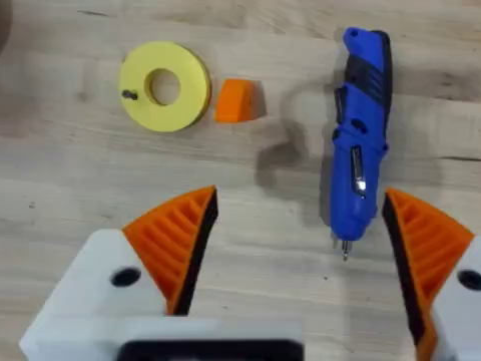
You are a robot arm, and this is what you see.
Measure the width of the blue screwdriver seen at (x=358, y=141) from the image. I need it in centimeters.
It measures about 5.3 centimeters.
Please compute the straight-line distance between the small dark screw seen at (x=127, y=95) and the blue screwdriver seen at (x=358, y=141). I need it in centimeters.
Around 23.0 centimeters.
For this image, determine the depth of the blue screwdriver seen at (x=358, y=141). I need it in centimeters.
Roughly 34.8 centimeters.
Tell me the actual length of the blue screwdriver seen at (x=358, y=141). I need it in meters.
About 0.201 meters.
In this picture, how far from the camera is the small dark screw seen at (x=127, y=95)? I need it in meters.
About 0.362 meters.
